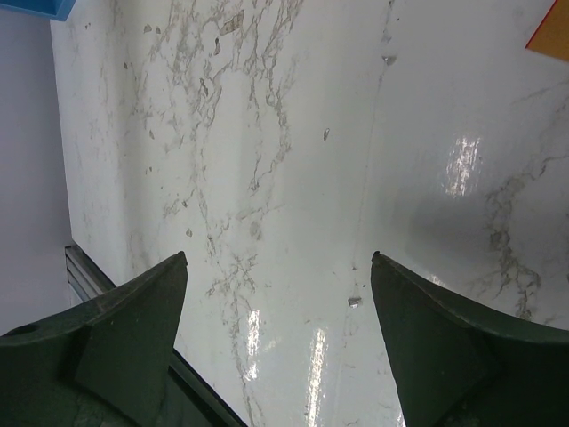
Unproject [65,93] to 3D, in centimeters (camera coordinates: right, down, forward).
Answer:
(-33.1, -18.3, 52.3)

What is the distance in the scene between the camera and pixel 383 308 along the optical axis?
0.130 metres

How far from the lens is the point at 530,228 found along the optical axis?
0.400ft

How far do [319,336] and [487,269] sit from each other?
106 mm

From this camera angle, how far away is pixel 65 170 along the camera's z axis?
58.7cm

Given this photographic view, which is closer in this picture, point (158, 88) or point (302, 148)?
point (302, 148)

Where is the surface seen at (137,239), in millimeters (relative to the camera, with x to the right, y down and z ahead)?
(-166, 29, 394)

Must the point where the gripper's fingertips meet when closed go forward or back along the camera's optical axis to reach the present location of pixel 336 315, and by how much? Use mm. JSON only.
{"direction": "forward", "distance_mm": 45}

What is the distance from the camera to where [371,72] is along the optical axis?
0.517ft

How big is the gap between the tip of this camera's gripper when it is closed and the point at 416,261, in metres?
0.062

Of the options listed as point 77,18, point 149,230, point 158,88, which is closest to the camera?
point 158,88

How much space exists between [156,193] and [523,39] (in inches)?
12.09

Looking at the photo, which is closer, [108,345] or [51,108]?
[108,345]

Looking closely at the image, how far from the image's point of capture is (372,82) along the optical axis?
15.7cm

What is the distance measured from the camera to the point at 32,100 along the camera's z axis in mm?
557

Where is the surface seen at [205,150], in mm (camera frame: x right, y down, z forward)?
(-59, -48, 265)

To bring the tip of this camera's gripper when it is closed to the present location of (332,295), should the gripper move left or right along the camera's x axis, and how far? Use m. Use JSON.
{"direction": "right", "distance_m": 0.030}

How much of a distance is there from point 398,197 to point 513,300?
0.195 feet

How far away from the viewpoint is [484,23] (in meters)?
0.123

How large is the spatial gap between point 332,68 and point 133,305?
14.0 cm

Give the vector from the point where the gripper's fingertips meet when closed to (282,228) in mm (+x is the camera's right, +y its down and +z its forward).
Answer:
(2, -12, 67)

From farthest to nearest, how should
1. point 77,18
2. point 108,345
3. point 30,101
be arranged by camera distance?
1. point 30,101
2. point 77,18
3. point 108,345

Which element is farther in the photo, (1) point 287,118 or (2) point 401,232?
(1) point 287,118

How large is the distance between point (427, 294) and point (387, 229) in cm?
7.0

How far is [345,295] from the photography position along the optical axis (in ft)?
0.615

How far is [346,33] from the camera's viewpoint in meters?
0.164

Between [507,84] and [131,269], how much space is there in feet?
1.373
